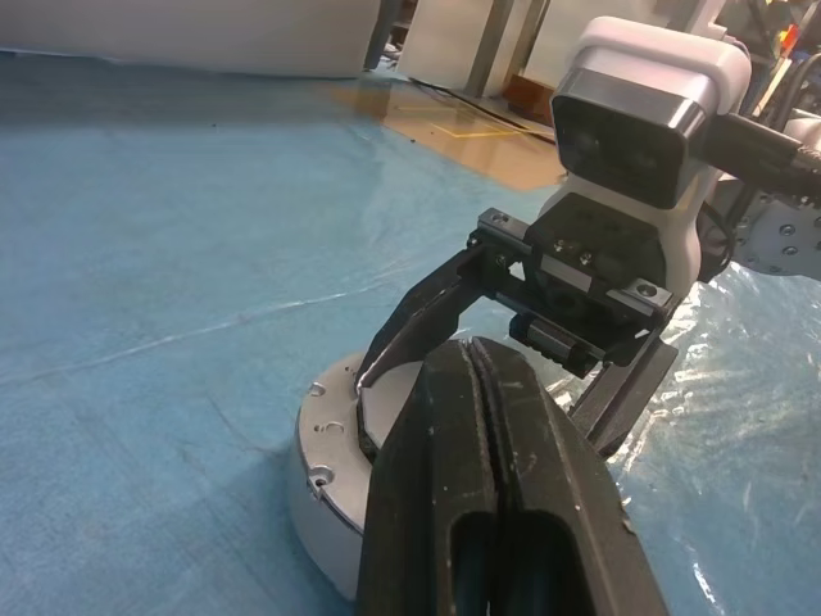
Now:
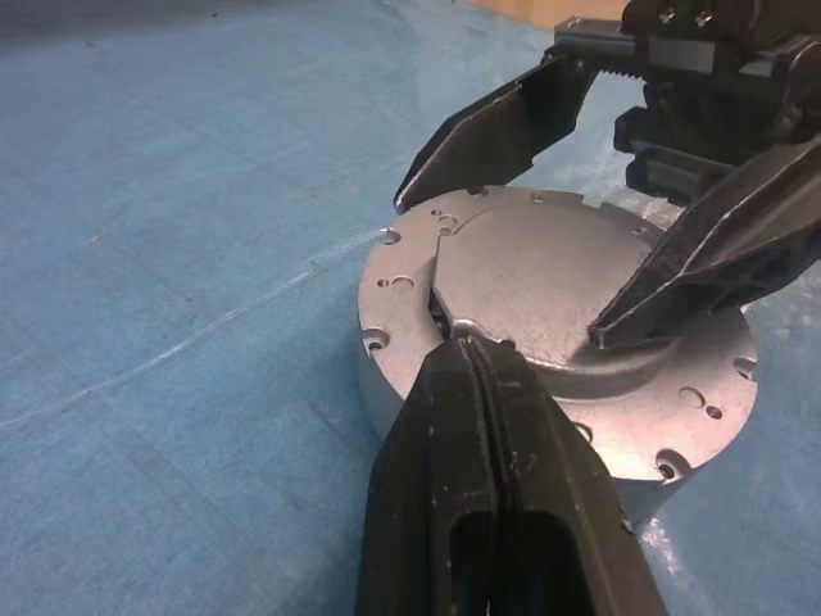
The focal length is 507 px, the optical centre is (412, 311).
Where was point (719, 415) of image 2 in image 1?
hidden
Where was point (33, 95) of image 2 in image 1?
[55, 165]
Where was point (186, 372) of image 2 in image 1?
[128, 369]
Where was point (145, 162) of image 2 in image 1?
[132, 227]
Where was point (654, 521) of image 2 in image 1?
hidden
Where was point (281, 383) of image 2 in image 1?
[195, 385]
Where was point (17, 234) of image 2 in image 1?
[22, 261]
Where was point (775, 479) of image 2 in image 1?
hidden
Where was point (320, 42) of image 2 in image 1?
[293, 161]
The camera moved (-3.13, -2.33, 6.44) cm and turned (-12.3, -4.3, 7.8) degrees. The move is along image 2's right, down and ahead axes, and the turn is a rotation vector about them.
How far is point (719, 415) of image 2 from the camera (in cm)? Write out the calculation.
Match in image 1: hidden, so can't triangulate
Estimated depth ≈ 10.1 cm
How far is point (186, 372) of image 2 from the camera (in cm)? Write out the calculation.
Match in image 1: (128, 369)
Lens distortion: small
Without the rotation = (128, 369) rotated by (12.3, 4.3, -7.8) degrees = (181, 294)
Disparity in y = 294 − 372 = -78 px
Pixels from centre = 294 − 311 = -17 px
Depth = (focal length × move down − pixels from centre × move ahead) ÷ disparity = (507 × (-2.33) − (-17) × 6.44) ÷ (-78) = (-1181.31 − (-109.48)) ÷ (-78) = -1071.83 ÷ (-78) = 13.7 cm
